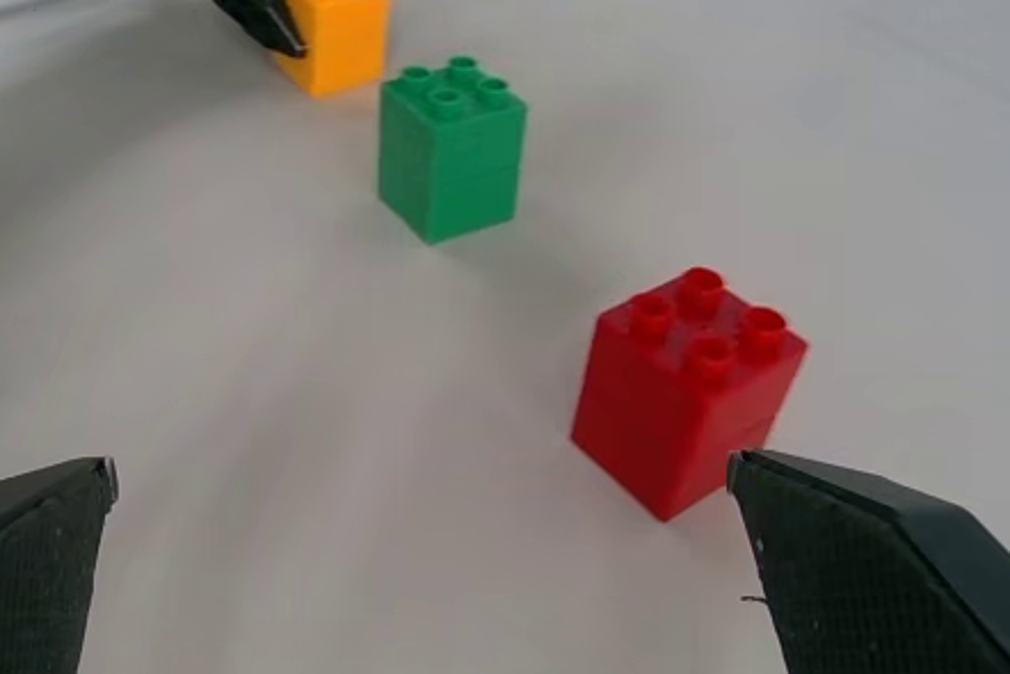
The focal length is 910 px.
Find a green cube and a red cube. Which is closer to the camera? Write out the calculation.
Green cube: pixel (451, 156), depth: about 25.6 cm
Red cube: pixel (688, 373), depth: about 18.1 cm
Depths: 18.1 < 25.6
Closer: red cube
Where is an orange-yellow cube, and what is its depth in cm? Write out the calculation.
Position in the image: (339, 1)
Edges: (296, 18), (388, 20)
Apparent span = sqrt((388 - 296)^2 + (20 - 18)^2) = 92 px
True span: about 3.4 cm
Distance = focal length * true span / apparent span = 910 * 3.4 / 92 = 33.6 cm
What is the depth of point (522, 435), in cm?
21.9
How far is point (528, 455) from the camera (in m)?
0.214
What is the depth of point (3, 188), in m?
0.295
